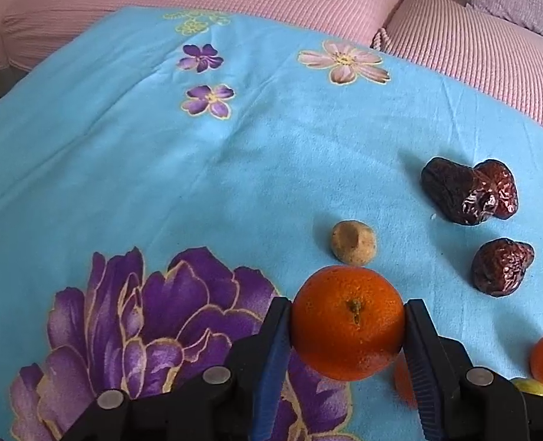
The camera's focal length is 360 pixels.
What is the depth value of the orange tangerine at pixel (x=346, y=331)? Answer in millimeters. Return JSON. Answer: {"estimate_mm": 101}
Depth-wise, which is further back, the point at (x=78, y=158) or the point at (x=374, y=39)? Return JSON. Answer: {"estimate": "point at (x=374, y=39)"}
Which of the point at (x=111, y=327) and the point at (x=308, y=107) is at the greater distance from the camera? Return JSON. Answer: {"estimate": "point at (x=308, y=107)"}
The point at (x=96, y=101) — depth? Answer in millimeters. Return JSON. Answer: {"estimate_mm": 251}
